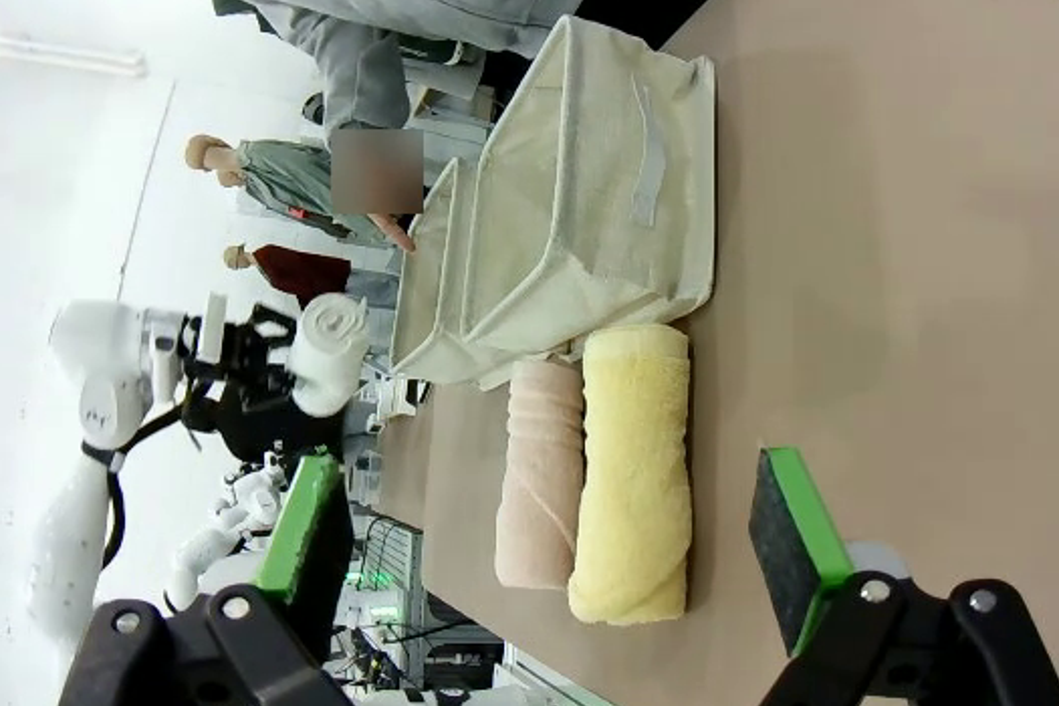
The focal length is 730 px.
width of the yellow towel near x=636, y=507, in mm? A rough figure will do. 70
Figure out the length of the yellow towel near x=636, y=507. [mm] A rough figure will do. 210
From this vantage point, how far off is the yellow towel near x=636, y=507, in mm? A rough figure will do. 478
